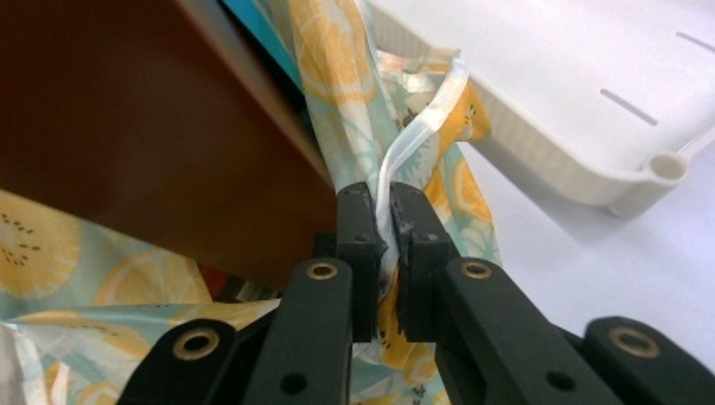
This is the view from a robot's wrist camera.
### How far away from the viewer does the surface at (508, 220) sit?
Looks like 19.8 centimetres.

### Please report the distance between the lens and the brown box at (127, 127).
Looks like 7.2 centimetres.

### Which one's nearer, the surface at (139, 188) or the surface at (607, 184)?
The surface at (139, 188) is closer.

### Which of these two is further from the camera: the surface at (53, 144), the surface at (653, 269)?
Farther: the surface at (653, 269)

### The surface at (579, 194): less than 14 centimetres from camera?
no

